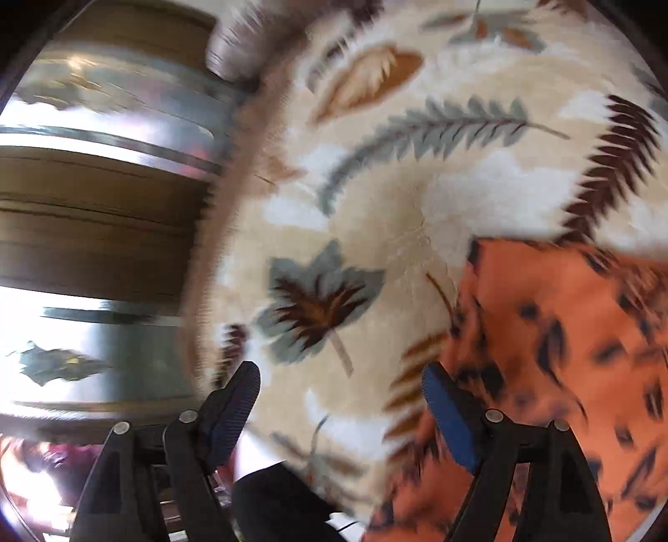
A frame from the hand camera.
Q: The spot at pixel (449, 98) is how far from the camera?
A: around 0.180 meters
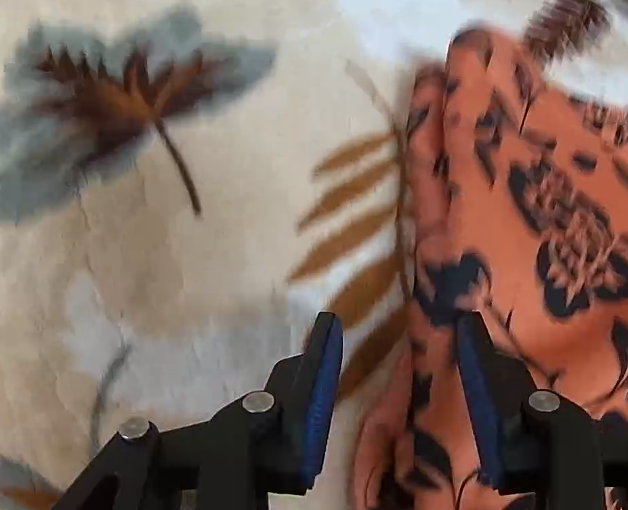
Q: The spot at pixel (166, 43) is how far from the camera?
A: around 0.175 meters
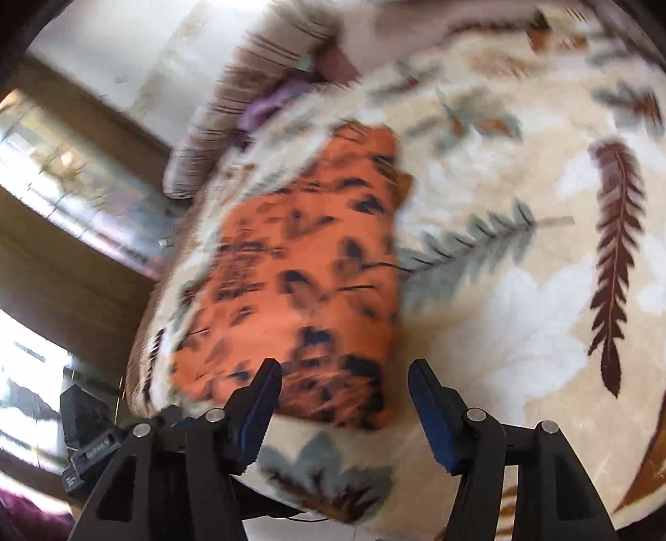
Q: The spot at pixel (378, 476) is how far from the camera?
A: around 0.128 meters
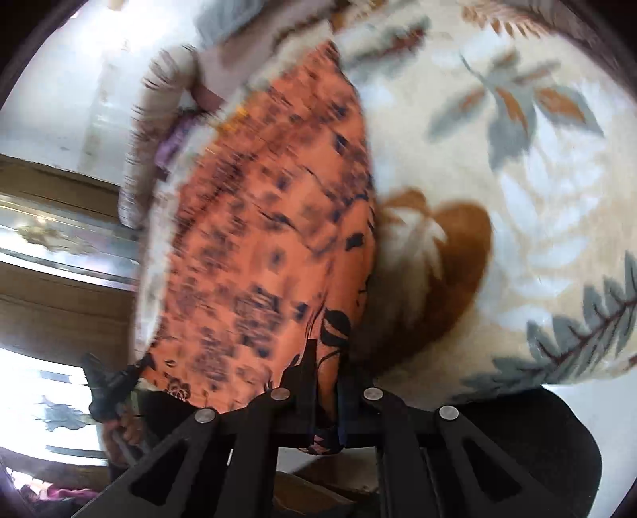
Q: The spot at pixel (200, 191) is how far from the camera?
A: around 0.415 meters
